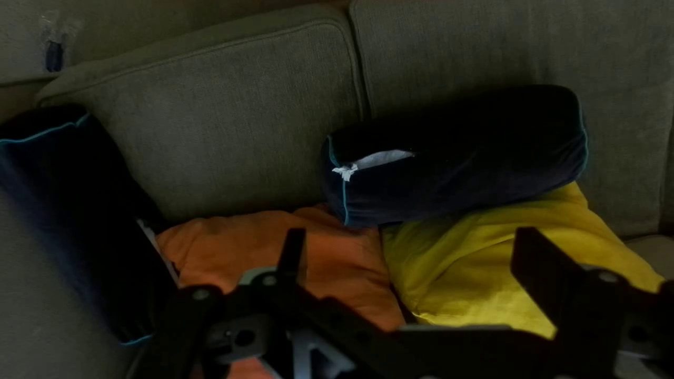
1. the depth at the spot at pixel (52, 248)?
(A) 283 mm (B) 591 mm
(B)
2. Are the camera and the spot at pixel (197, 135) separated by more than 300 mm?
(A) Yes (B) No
(A)
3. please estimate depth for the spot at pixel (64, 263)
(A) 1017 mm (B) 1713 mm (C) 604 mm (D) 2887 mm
(C)
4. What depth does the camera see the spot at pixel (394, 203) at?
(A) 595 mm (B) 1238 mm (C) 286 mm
(A)
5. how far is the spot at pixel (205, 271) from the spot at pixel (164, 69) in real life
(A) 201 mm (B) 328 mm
(B)
